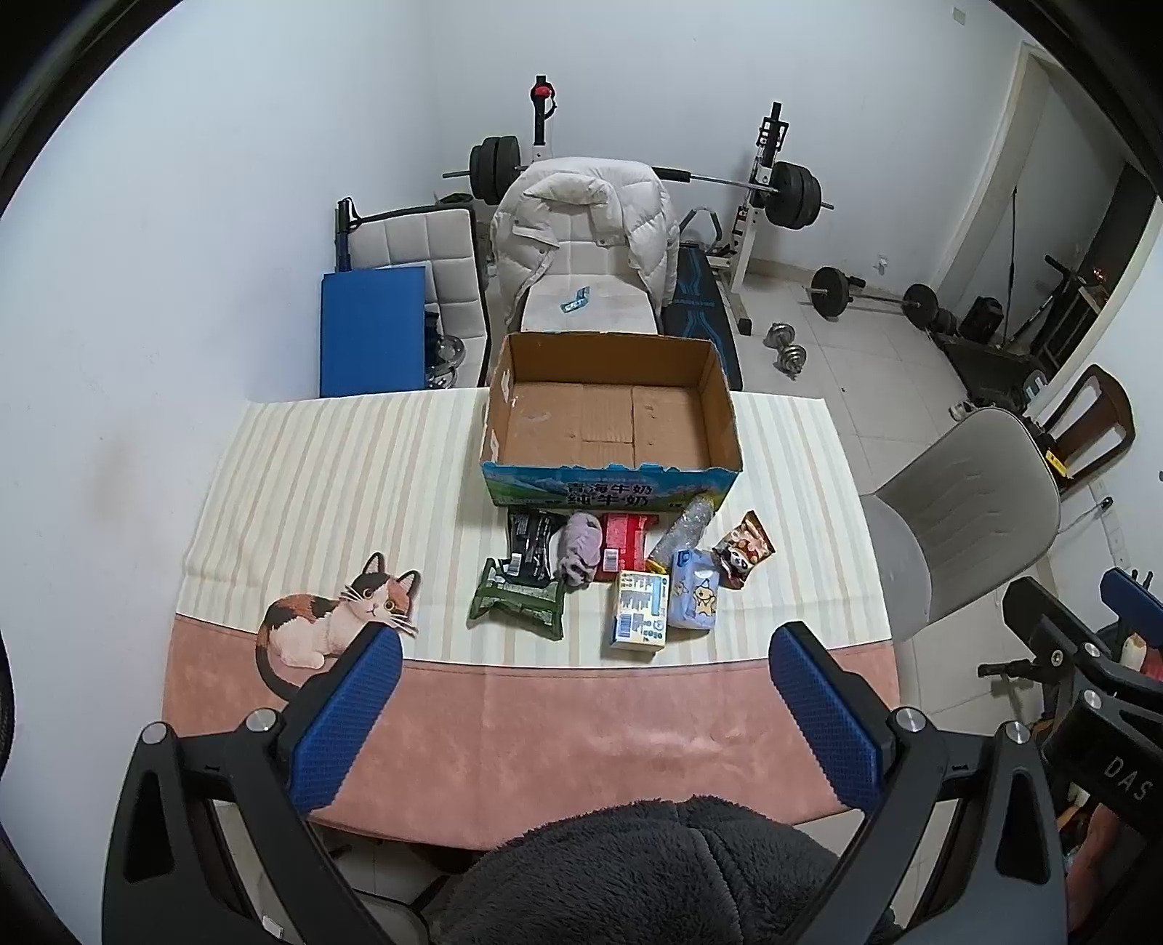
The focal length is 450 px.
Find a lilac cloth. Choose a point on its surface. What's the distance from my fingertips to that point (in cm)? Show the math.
Where the fingertips would meet: at (582, 609), depth: about 13.1 cm
Lilac cloth: at (580, 557), depth: about 57.1 cm
Ahead = object depth - fingertip depth = 57.1 - 13.1 = 44.0 cm
Right of the fingertips: about -0.4 cm
Down from the fingertips: about 4.8 cm
Straight-line distance = sqrt(ahead^2 + right^2 + down^2) = sqrt(44.0^2 + (-0.4)^2 + 4.8^2) = 44.3 cm
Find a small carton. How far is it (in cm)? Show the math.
Position in the image: (640, 607)
Edges: (638, 645), (643, 571)
Size in the image = sqrt((643 - 638)^2 + (645 - 571)^2) = 74 px
True size: about 9.4 cm
Depth = focal length * true size / size in the image = 450 * 9.4 / 74 = 57.2 cm
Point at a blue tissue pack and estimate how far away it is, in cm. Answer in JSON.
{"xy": [695, 599], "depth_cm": 55.2}
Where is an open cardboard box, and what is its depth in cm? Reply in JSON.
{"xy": [610, 412], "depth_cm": 73.7}
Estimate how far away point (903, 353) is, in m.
2.03
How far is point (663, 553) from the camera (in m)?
0.59
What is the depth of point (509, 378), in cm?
71.1
